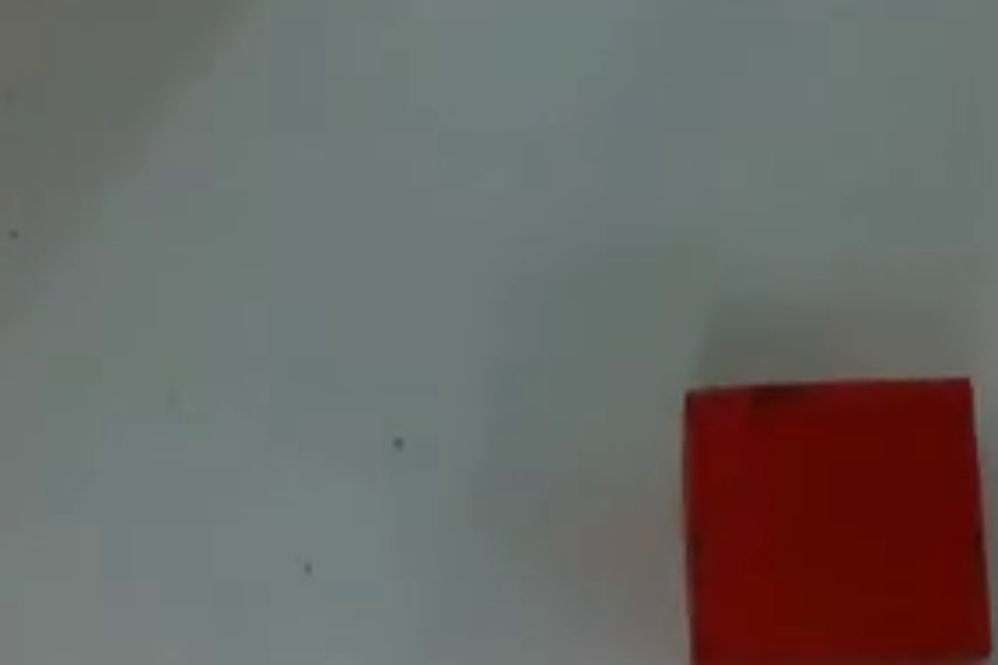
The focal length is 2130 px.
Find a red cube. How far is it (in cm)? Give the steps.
Position in the image: (835, 540)
Opposite edges: (686, 540), (980, 529)
Size in pixels = √((980 − 686)² + (540 − 529)²) = 294 px
Physical size ≈ 4.9 cm
Depth = focal length × physical size / size in pixels = 2130 × 4.9 / 294 = 35.5 cm
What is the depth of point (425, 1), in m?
0.434
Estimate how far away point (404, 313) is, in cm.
41.8
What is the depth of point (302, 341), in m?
0.417
